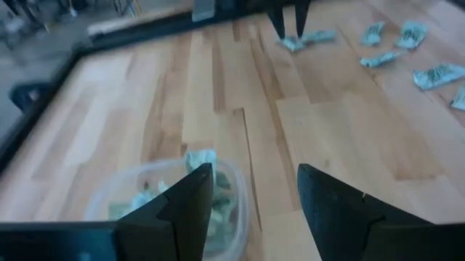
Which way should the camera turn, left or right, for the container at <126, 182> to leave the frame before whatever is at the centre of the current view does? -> right
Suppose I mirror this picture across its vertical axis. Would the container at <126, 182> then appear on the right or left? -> right
